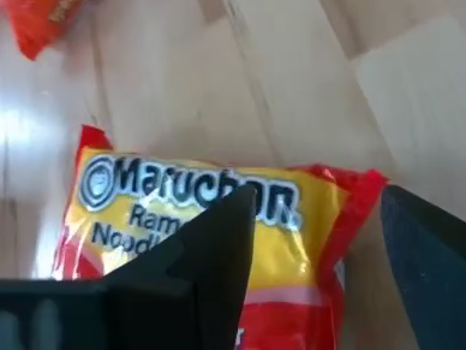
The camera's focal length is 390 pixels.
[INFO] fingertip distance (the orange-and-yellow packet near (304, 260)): 1.9 centimetres
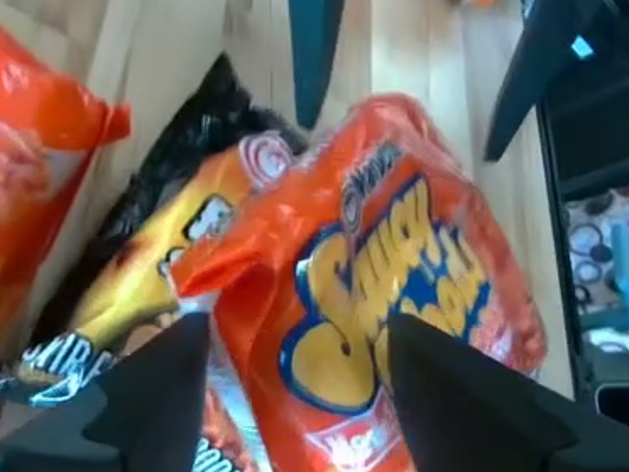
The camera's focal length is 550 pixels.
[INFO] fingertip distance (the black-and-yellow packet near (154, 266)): 3.8 centimetres
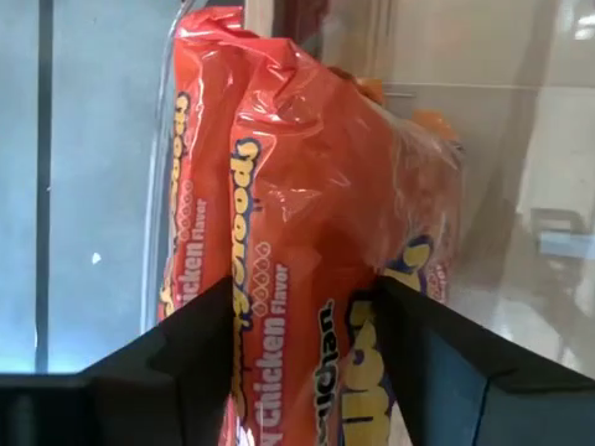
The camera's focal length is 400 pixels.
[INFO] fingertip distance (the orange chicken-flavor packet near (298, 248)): 3.5 centimetres
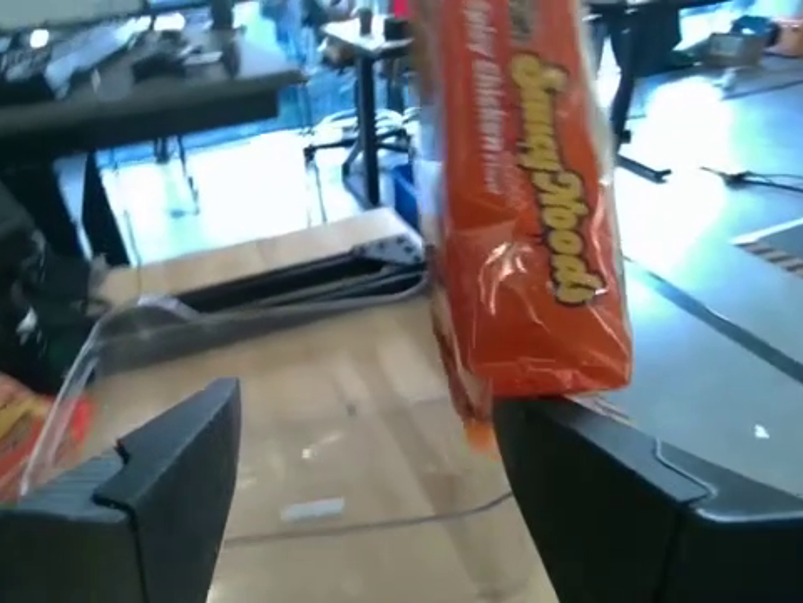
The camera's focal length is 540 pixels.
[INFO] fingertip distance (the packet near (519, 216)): 4.3 centimetres
